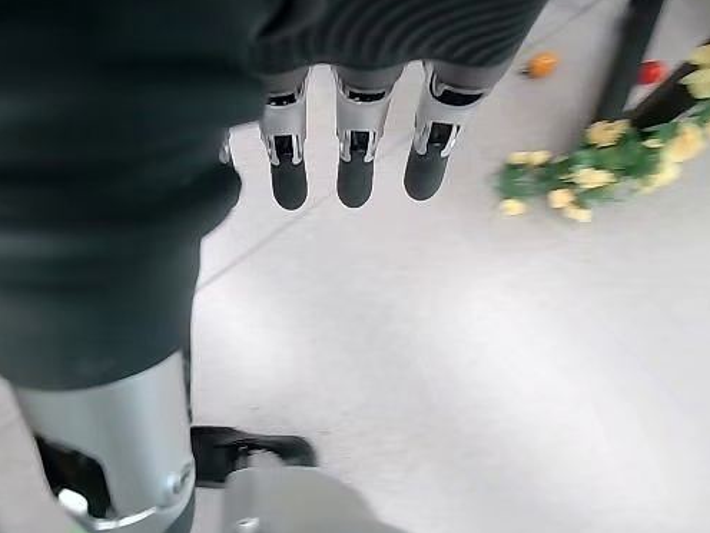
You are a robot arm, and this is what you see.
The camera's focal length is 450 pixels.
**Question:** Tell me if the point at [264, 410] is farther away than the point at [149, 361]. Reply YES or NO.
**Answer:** YES

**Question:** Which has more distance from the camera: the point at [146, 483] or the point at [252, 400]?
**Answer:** the point at [252, 400]

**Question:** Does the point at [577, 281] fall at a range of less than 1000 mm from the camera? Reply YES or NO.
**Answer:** YES

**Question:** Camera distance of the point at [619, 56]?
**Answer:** about 733 mm

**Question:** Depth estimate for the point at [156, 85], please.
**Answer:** about 48 mm

